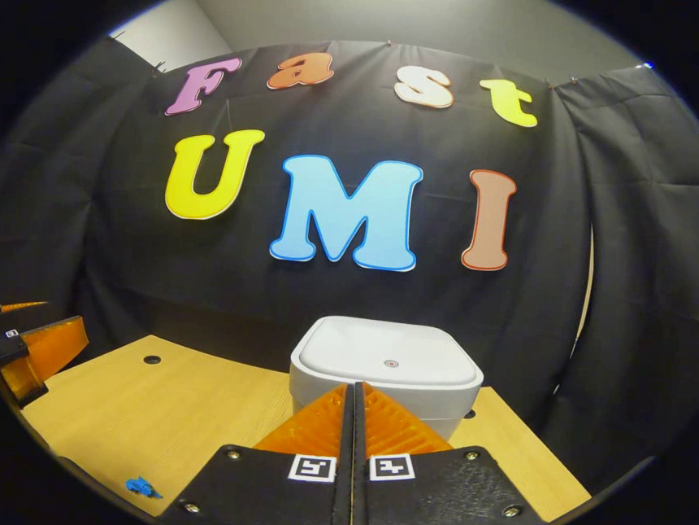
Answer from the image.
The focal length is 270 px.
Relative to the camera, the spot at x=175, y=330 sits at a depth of 24.5 in.
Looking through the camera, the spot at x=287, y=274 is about 23.6 in away.
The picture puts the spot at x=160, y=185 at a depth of 22.3 in.
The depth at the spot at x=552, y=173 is 21.8 in.
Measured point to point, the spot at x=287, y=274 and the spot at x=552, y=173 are 32.8 in apart.
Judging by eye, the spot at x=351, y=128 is 23.1 in from the camera.
